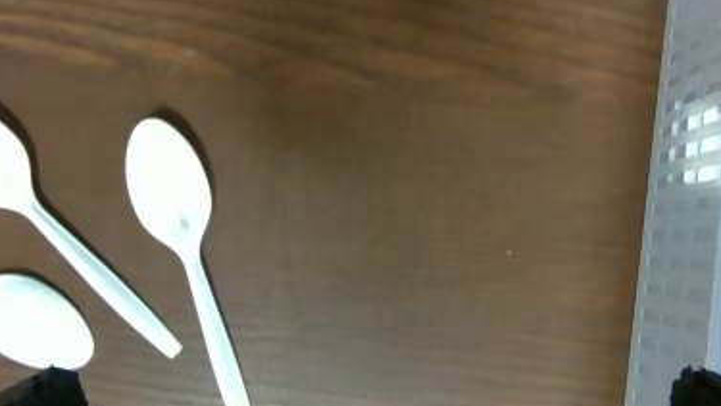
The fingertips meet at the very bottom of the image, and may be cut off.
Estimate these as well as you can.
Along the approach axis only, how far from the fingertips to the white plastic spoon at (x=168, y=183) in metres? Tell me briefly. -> 0.206 m ahead.
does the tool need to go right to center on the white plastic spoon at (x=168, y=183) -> No
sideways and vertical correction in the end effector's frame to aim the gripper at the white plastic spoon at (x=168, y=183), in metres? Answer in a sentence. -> Move the gripper 0.100 m left and 0.064 m down.
